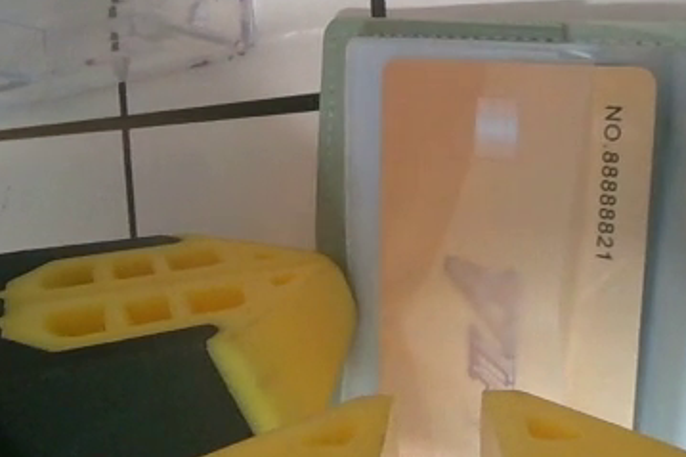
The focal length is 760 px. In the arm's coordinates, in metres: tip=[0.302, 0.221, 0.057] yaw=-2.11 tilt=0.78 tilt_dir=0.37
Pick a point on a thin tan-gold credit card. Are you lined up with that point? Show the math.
Thin tan-gold credit card: pixel (514, 161)
Going straight down, the gripper lands at: (585, 359)
Error right in the image ≈ -0.011 m
Error up in the image ≈ 0.033 m
Image right, in the arm's axes = (cos(yaw), sin(yaw)) = (cos(-2.11), sin(-2.11)) = (-0.513, -0.858)
Image up, in the arm's axes = (-sin(yaw), cos(yaw)) = (0.858, -0.513)
Move = error right * image right + error up * image up = -0.011 * (-0.513, -0.858) + 0.033 * (0.858, -0.513) = (0.034, -0.007) m
Goal = tip + move = (0.302, 0.221) + (0.034, -0.007) = (0.336, 0.214) m
Distance to move = sqrt(0.034^2 + (-0.007)^2) = 0.035 m
Lined up (within 0.02 m)? 0.035 >= 0.02, so no
